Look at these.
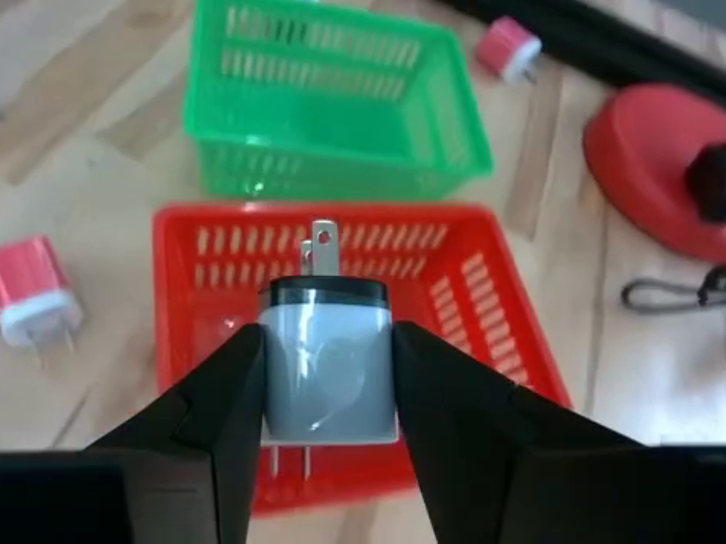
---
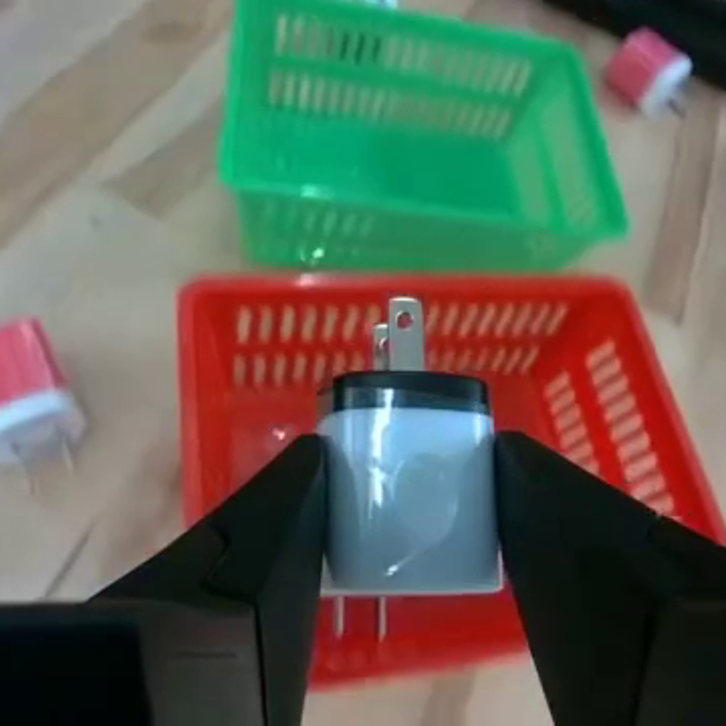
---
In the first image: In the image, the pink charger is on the right.
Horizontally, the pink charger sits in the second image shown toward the right.
